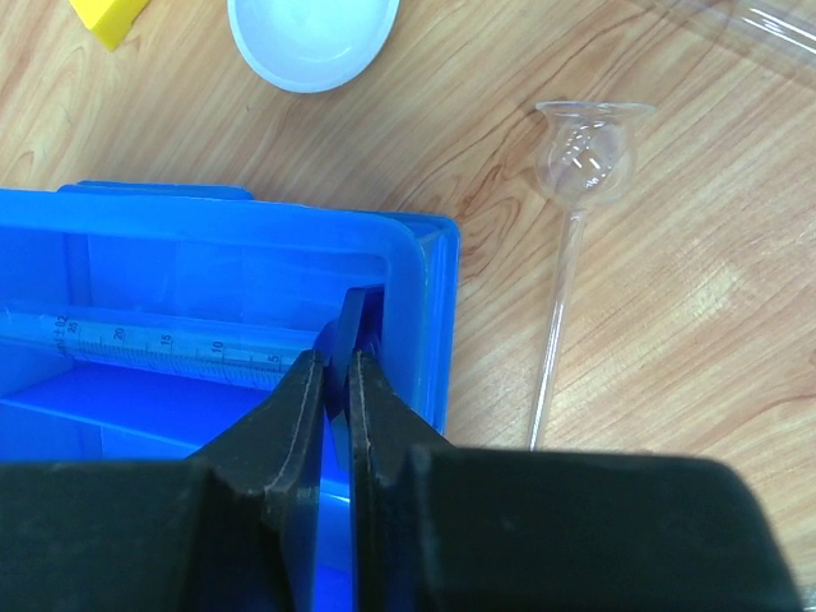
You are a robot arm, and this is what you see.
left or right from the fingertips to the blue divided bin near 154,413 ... Left.
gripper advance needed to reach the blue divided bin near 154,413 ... 1.0 in.
